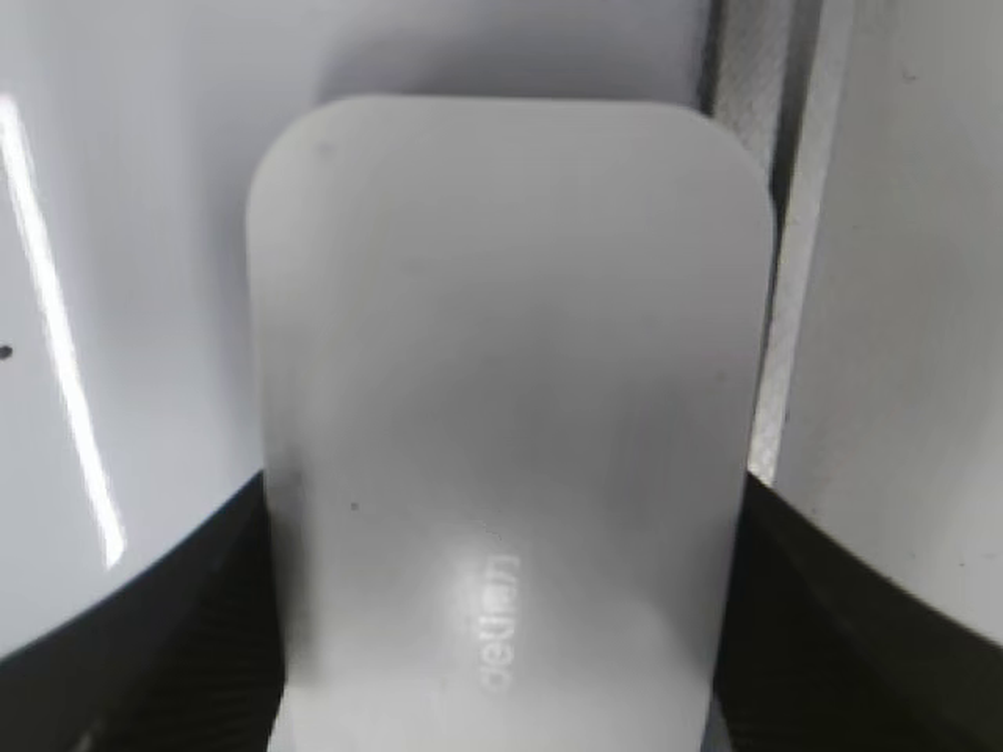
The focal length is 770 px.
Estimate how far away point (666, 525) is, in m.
0.096
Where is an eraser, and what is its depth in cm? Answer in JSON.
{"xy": [503, 408], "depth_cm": 9.2}
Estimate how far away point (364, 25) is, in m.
0.110
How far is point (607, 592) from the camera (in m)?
0.098
